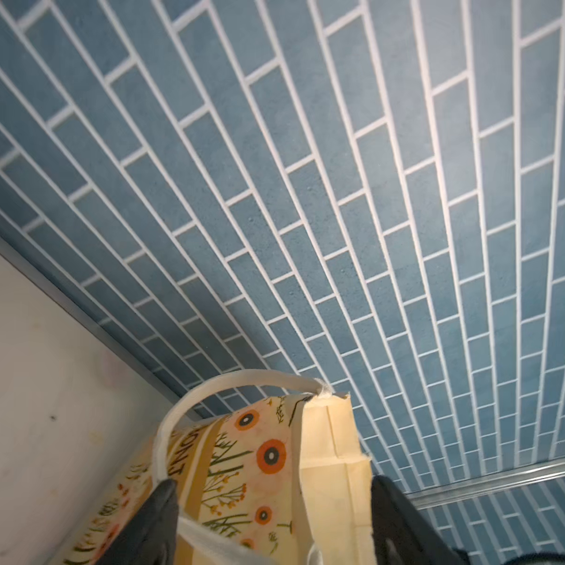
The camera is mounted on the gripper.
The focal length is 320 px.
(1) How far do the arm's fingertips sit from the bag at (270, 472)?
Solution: The bag is 7.5 in away.
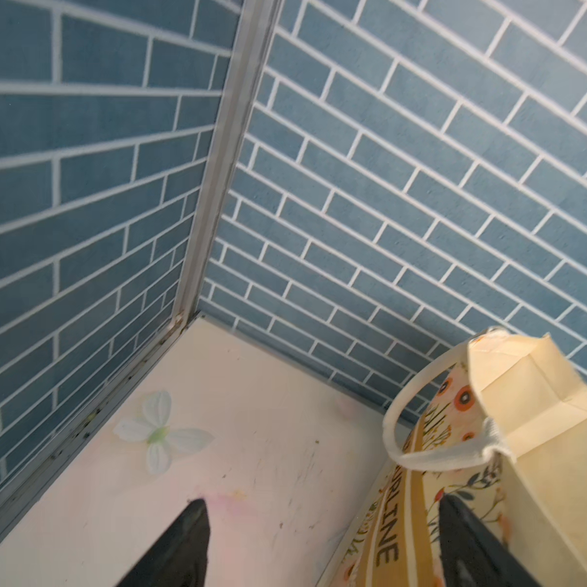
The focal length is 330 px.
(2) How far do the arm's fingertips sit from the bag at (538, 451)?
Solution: The bag is 17.5 in away.
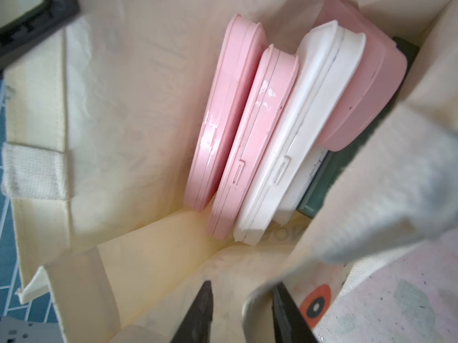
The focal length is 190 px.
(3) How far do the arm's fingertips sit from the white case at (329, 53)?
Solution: The white case at (329, 53) is 5.1 in away.
